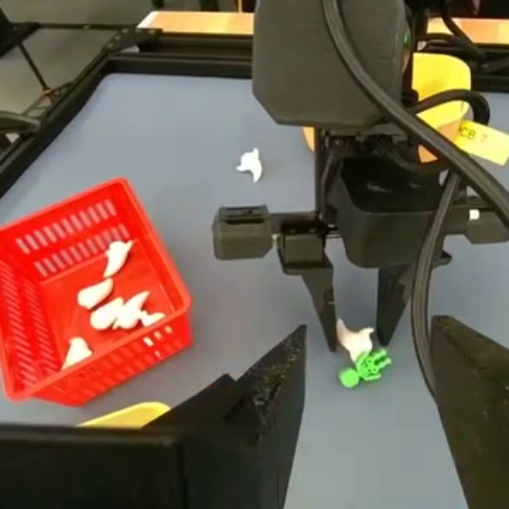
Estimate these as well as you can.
What lateral correction lines the TCP up with the red basket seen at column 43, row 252?
1: left by 225 mm
2: right by 225 mm
1
how much further does the gripper need to advance to be level with the red basket
1: 148 mm
2: 241 mm
2
